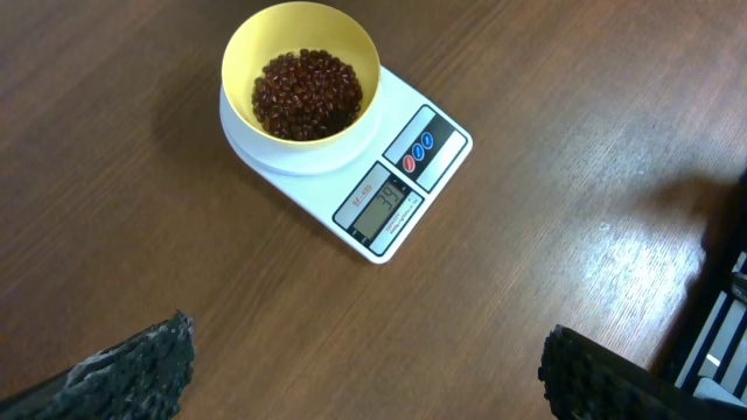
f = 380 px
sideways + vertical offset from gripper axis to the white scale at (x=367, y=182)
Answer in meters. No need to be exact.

0.01 left, 0.05 down

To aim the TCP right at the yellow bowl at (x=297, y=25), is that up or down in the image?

up

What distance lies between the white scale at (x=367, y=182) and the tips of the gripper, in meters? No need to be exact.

0.25

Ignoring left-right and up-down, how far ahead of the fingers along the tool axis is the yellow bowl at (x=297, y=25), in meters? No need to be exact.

0.28

